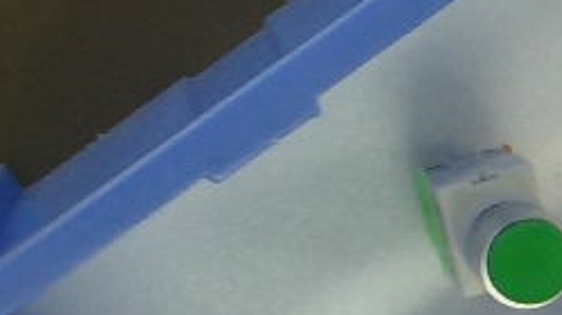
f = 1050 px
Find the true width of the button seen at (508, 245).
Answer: I'd estimate 0.028 m.
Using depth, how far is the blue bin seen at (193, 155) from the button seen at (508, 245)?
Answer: It comes to 0.128 m.
